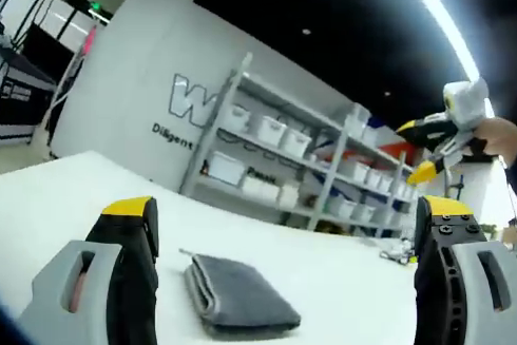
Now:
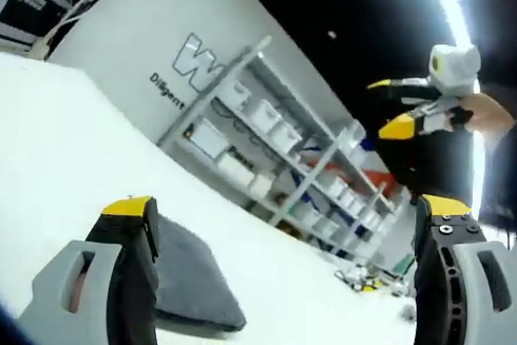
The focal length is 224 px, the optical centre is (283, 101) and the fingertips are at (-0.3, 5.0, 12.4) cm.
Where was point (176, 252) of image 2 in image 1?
[230, 280]
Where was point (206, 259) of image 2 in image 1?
[256, 278]
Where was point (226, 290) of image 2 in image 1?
[278, 297]
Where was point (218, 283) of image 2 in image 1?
[271, 294]
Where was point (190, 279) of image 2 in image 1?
[248, 296]
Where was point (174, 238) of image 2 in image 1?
[226, 270]
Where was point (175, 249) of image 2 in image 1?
[229, 278]
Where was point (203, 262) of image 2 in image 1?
[254, 281]
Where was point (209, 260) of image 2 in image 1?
[259, 278]
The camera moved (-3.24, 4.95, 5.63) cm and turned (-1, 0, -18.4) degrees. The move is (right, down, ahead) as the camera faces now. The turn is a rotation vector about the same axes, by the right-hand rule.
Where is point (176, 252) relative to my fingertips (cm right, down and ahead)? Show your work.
Same point in image 1: (230, 280)
Lens distortion: too large to triangulate
Estimated depth ≈ 22.3 cm
Right of the camera ≈ -14.1 cm
Down from the camera ≈ 20.1 cm
Offset = (right, down, depth) - fingertips = (-14.1, 20.1, 22.3) - (-0.3, 5.0, 12.4) = (-13.8, 15.1, 9.9) cm
Is that point where the fingertips would close? no
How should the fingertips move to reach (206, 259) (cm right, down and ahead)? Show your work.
Same point in image 1: (256, 278)
Lens distortion: too large to triangulate
Estimated depth ≈ 26.1 cm
Right of the camera ≈ -11.5 cm
Down from the camera ≈ 23.6 cm
Offset = (right, down, depth) - fingertips = (-11.5, 23.6, 26.1) - (-0.3, 5.0, 12.4) = (-11.2, 18.6, 13.7) cm
Is that point where the fingertips would close? no
